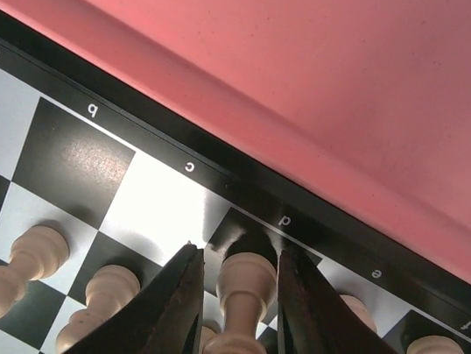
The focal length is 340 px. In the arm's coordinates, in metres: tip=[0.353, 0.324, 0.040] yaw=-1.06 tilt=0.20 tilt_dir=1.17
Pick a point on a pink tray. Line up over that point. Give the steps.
Pink tray: pixel (352, 60)
Where the gripper would land: (245, 264)
Error right in the image ≈ 0.027 m
Error up in the image ≈ 0.055 m
Image right, in the arm's axes = (cos(yaw), sin(yaw)) = (cos(-1.06), sin(-1.06)) = (0.489, -0.872)
Image up, in the arm's axes = (-sin(yaw), cos(yaw)) = (0.872, 0.489)
Move = error right × image right + error up × image up = 0.027 × (0.489, -0.872) + 0.055 × (0.872, 0.489) = (0.061, 0.003) m
Goal = tip + move = (0.353, 0.324) + (0.061, 0.003) = (0.414, 0.327) m
Length of the move = √(0.061² + 0.003²) = 0.061 m
Already lined up (within 0.02 m)? 0.061 ≥ 0.02, so no
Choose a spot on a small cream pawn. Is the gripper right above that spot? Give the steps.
Small cream pawn: pixel (111, 288)
Where the gripper would land: (245, 264)
Error right in the image ≈ -0.042 m
Error up in the image ≈ -0.013 m
Image right, in the arm's axes = (cos(yaw), sin(yaw)) = (cos(-1.06), sin(-1.06)) = (0.489, -0.872)
Image up, in the arm's axes = (-sin(yaw), cos(yaw)) = (0.872, 0.489)
Move = error right × image right + error up × image up = -0.042 × (0.489, -0.872) + (-0.013) × (0.872, 0.489) = (-0.032, 0.030) m
Goal = tip + move = (0.353, 0.324) + (-0.032, 0.030) = (0.321, 0.354) m
Length of the move = √((-0.032)² + 0.030²) = 0.044 m
Lined up (within 0.02 m)? 0.044 ≥ 0.02, so no
